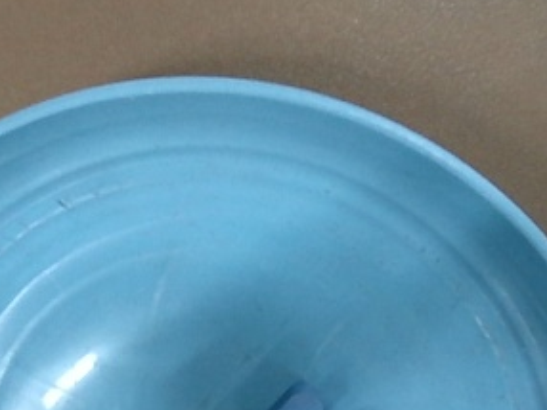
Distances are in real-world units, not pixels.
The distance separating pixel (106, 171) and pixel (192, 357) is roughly 50mm.
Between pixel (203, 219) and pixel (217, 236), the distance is 5mm.
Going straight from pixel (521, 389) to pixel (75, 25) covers 137mm.
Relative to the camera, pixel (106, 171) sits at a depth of 173mm.
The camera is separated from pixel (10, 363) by 182mm.
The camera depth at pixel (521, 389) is 171mm.
